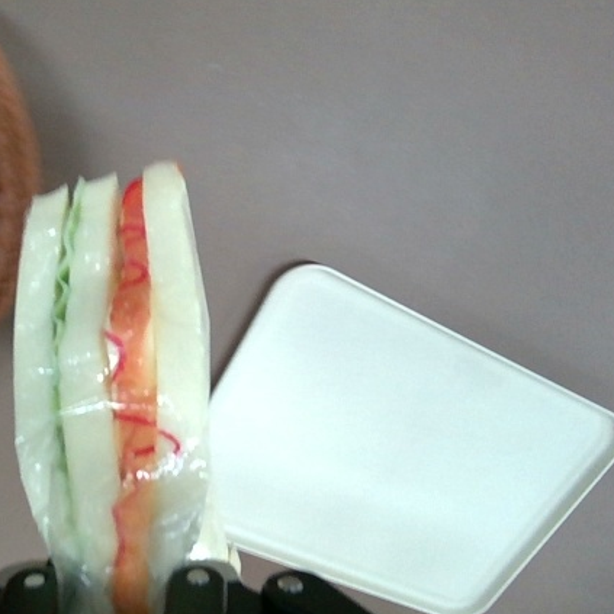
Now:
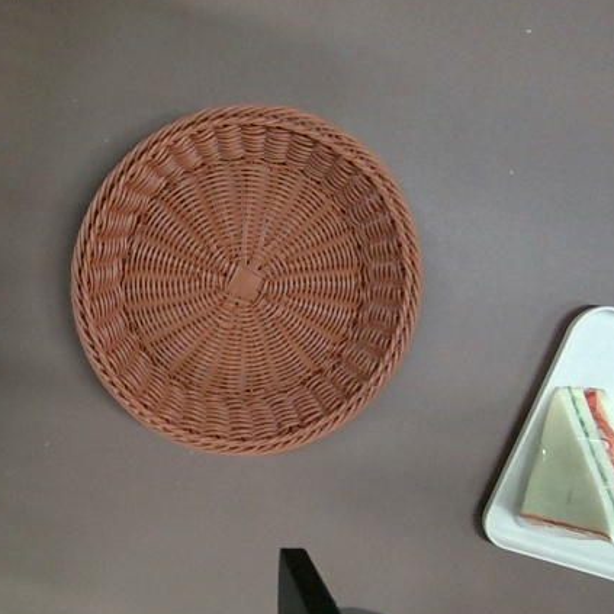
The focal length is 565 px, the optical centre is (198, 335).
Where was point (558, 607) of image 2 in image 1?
hidden
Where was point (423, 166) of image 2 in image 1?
[88, 34]
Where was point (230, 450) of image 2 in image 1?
out of view
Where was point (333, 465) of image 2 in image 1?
out of view
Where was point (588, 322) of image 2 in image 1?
[300, 281]
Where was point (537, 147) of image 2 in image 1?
[252, 33]
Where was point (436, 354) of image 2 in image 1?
hidden
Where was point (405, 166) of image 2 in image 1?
[63, 30]
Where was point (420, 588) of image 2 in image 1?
hidden
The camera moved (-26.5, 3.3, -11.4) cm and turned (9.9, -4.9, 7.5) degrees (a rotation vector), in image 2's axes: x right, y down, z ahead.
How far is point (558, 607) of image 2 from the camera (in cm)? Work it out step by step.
In image 1: hidden, so can't triangulate
Depth ≈ 60.9 cm
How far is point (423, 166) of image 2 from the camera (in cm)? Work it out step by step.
In image 1: (88, 34)
Lens distortion: small
Without the rotation = (88, 34) rotated by (-9.9, 4.9, -7.5) degrees = (114, 165)
Parallax in x = 114 - 423 = -309 px
Pixels from centre = 114 - 198 = -84 px
Depth = (focal length * move right - pixels from centre * move ahead) / parallax = (565 * (-26.5) - (-84) * (-11.4)) / (-309) = (-14972.5 - 957.6) / (-309) = -15930.1 / (-309) = 51.6 cm
